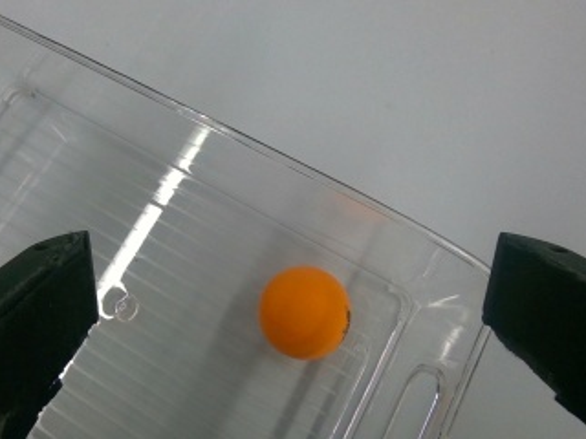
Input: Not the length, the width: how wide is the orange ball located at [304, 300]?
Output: approximately 3.7 centimeters
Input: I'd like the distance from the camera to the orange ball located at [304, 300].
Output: approximately 16.4 centimeters
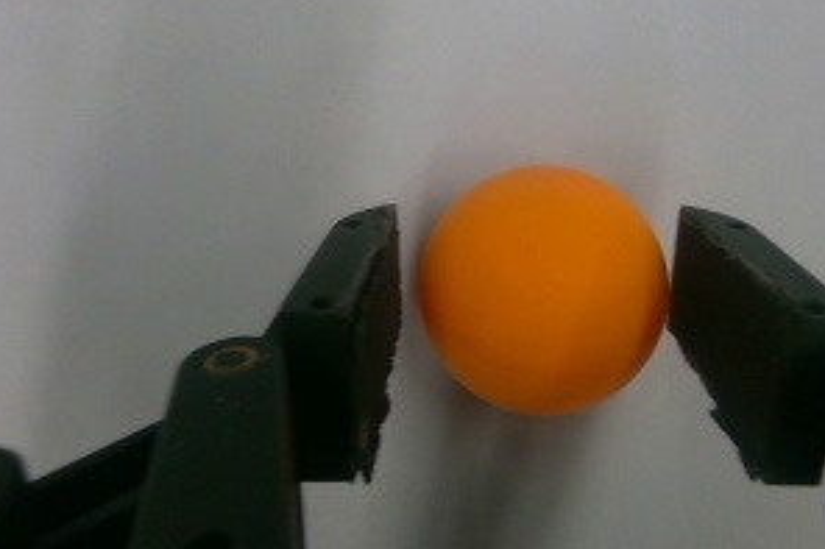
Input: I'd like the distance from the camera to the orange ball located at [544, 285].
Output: approximately 7.9 centimeters
